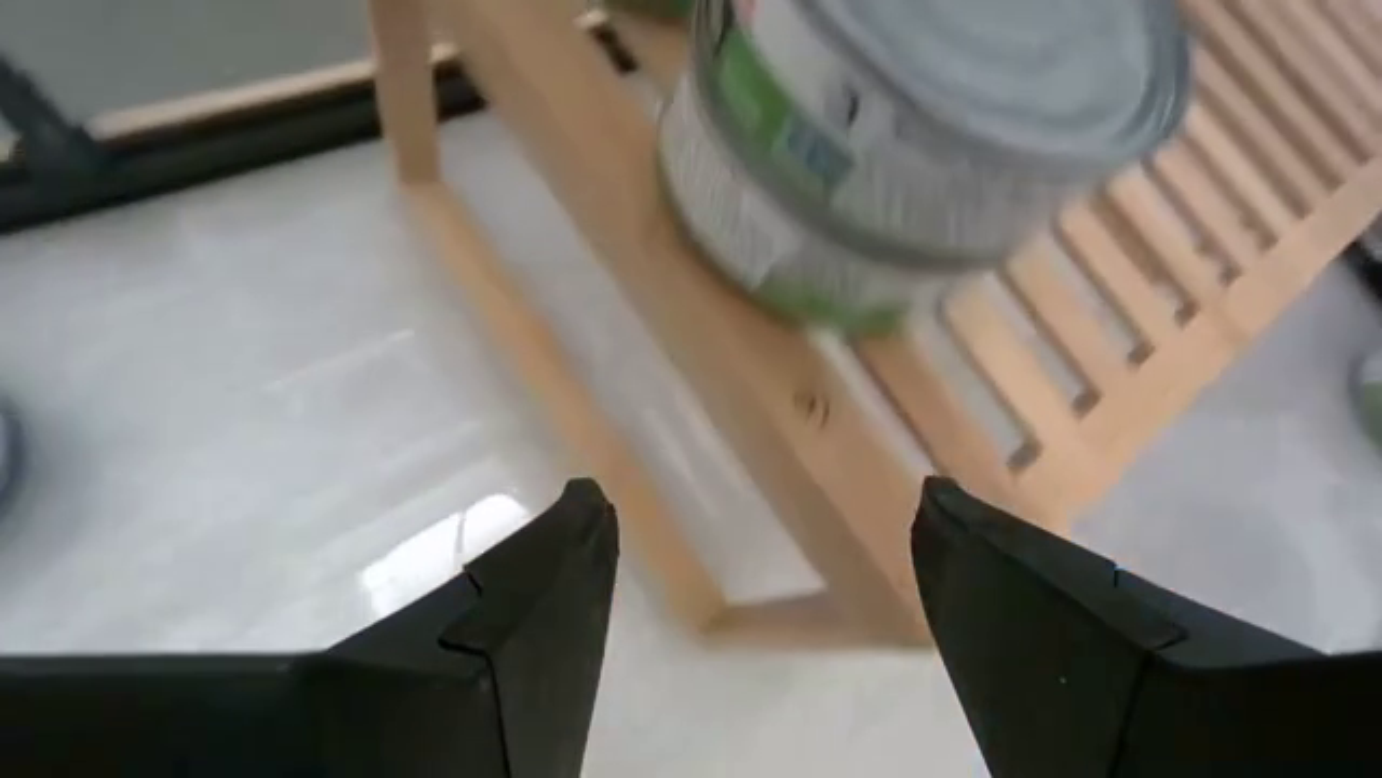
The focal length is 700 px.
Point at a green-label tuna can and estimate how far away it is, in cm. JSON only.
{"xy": [923, 117], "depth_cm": 10.4}
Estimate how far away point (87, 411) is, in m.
0.262
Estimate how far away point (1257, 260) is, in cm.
21.8
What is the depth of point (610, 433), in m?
0.312
